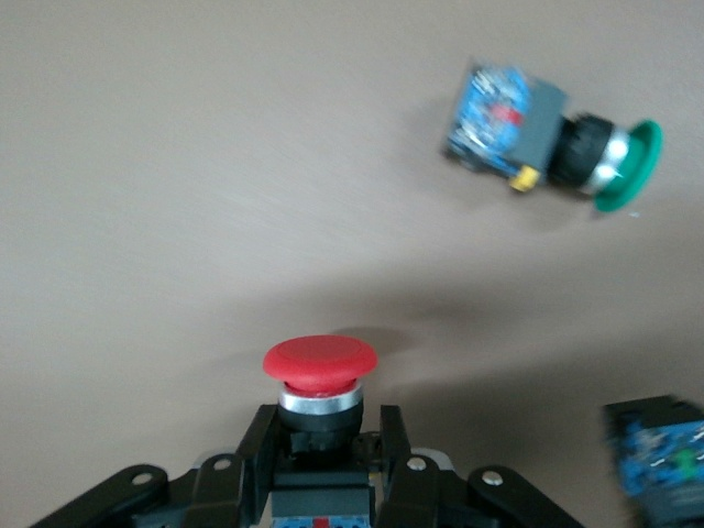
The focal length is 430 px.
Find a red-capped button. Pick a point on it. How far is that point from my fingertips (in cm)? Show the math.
Where the fingertips would meet: at (328, 429), depth ~ 16.4 cm
Red-capped button: at (319, 365), depth ~ 13.4 cm
Forward = object depth - fingertip depth = 13.4 - 16.4 = -3.0 cm
Right of the fingertips ~ -0.1 cm
Down from the fingertips ~ -3.2 cm
Distance = sqrt(forward**2 + right**2 + down**2) = sqrt((-3.0)**2 + (-0.1)**2 + (-3.2)**2) = 4.4 cm
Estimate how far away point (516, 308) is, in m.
0.194
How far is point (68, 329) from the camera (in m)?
0.198
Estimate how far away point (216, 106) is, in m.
0.193
